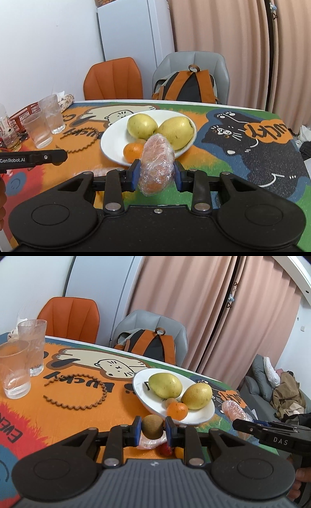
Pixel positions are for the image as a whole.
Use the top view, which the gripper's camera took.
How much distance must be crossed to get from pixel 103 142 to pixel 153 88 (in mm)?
682

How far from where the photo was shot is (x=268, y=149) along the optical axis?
26.6cm

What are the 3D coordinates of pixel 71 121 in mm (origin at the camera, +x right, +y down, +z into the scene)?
(-329, -18, 530)

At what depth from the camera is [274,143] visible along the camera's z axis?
274 mm

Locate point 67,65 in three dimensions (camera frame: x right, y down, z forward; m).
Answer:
(-0.648, -0.447, 0.908)

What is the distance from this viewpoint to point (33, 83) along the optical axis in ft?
2.261

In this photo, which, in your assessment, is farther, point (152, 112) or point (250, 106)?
point (250, 106)

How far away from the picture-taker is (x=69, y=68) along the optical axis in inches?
36.86

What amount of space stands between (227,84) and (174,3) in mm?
1117

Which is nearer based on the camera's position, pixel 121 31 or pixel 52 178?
pixel 52 178

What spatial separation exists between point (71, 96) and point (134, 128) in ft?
1.946

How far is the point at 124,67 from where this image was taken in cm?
110.9

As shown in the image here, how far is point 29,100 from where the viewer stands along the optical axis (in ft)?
2.237

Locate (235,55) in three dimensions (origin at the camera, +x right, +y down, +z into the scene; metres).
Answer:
(0.768, -0.686, 1.198)

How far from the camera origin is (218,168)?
0.256m

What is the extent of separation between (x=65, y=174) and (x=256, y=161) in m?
0.403

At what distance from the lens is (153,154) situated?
14.2 centimetres

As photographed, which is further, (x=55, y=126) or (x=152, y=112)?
(x=55, y=126)

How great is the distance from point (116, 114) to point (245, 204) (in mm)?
506

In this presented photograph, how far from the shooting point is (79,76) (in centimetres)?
103.9

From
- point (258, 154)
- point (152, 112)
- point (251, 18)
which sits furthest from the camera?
point (251, 18)

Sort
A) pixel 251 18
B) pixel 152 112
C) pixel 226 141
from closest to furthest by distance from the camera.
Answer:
pixel 226 141 → pixel 152 112 → pixel 251 18

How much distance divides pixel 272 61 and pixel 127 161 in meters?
1.593
